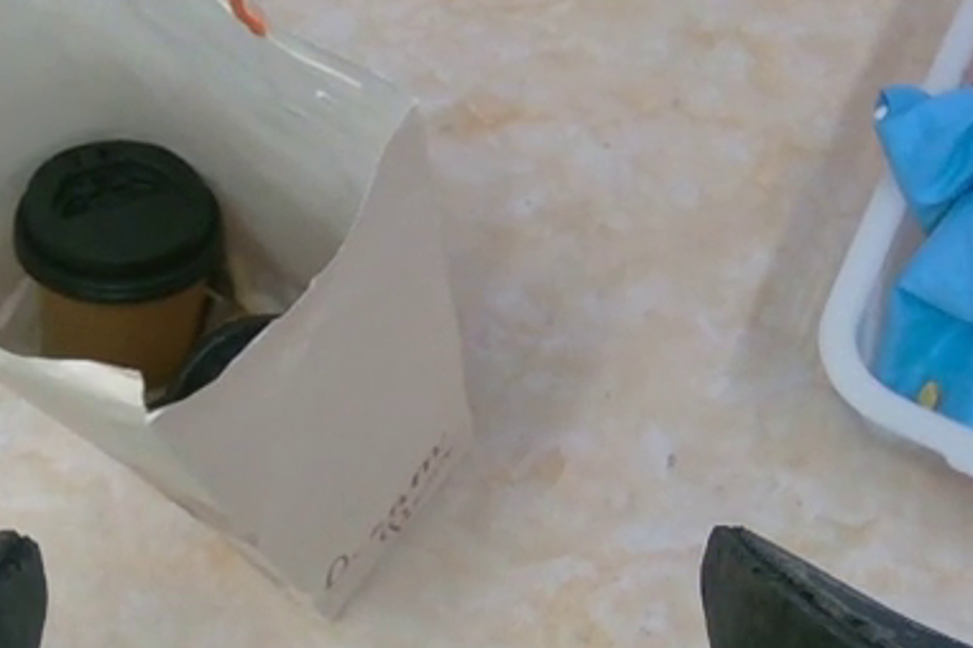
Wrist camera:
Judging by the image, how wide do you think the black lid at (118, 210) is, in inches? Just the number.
3.3
